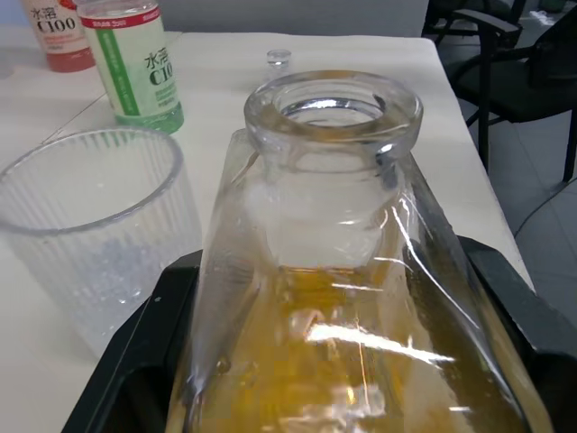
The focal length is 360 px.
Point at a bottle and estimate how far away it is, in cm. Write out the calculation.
Position in the image: (124, 31)
Edge pixels: (99, 72), (167, 56)
Span in the image = sqrt((167 - 99)^2 + (72 - 56)^2) = 70 px
Real span ≈ 5.7 cm
Depth = focal length * real span / span in the image = 360 * 5.7 / 70 = 29.3 cm
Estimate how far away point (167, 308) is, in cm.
6.1
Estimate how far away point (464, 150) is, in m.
0.301
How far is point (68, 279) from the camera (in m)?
0.121
